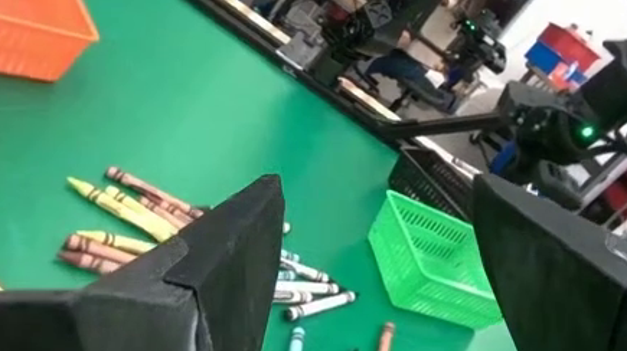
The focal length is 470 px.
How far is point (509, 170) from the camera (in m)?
0.559
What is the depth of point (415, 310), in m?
0.413
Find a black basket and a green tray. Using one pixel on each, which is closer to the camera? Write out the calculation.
Black basket: at (424, 179), depth ≈ 57.2 cm
Green tray: at (443, 286), depth ≈ 39.0 cm
Depths: 39.0 < 57.2
Answer: green tray
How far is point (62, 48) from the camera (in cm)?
35.0
